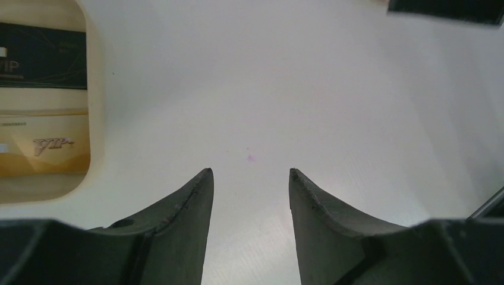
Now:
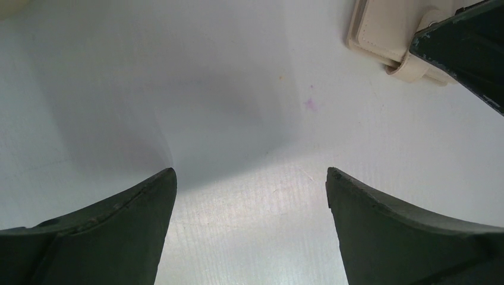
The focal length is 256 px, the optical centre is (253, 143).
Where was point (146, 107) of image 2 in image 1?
[163, 193]
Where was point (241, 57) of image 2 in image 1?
[202, 150]
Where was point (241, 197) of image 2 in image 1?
[230, 223]
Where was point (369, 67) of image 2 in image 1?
[278, 124]
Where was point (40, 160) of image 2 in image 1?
hidden
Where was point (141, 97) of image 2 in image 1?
[159, 189]
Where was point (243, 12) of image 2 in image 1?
[195, 128]
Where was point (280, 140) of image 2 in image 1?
[240, 184]
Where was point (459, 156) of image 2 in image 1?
[367, 149]
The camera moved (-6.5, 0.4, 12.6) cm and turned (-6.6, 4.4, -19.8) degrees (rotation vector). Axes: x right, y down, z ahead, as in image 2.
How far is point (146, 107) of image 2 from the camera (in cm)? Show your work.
In image 1: (163, 193)
Lens distortion: small
Corrected for the turn = (163, 193) rotated by (6.6, -4.4, 19.8) degrees = (135, 127)
Parallax in y = 127 - 107 = 20 px
Pixels from centre = 127 - 143 = -16 px
Depth = (focal length × move down - pixels from centre × move ahead) / parallax = (256 × 0.4 - (-16) × 12.6) / 20 = (102.4 - (-201.6)) / 20 = 304 / 20 = 15.2 cm
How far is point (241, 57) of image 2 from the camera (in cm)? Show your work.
In image 1: (202, 150)
Lens distortion: small
Corrected for the turn = (202, 150) rotated by (6.6, -4.4, 19.8) degrees = (187, 99)
Parallax in x = 187 - 241 = -54 px
Pixels from centre = 187 - 253 = -66 px
Depth = (focal length × move right - pixels from centre × move ahead) / parallax = (256 × (-6.5) - (-66) × 12.6) / (-54) = (-1664 - (-831.6)) / (-54) = -832.4 / (-54) = 15.4 cm
